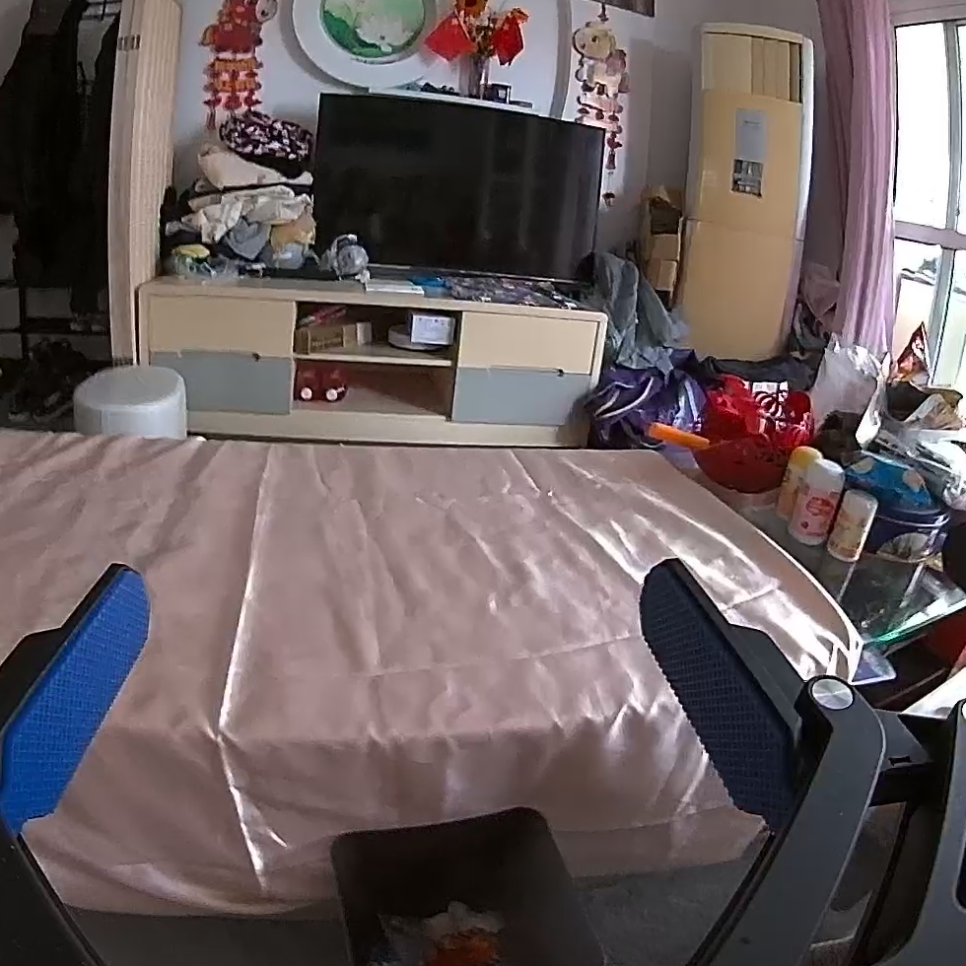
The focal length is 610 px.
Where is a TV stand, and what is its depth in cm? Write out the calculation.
Position in the image: (515, 374)
Edges: (138, 353), (597, 372)
Size in pixels = sqrt((597 - 138)^2 + (372 - 353)^2) = 459 px
Actual size: about 146.3 cm
Depth = focal length * actual size / size in pixels = 610 * 146.3 / 459 = 194.4 cm
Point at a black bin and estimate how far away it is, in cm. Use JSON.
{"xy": [498, 863], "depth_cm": 39.7}
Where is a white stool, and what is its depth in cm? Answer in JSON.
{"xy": [120, 400], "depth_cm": 139.9}
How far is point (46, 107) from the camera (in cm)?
178.0
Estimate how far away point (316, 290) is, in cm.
184.8
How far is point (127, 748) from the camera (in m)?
0.341
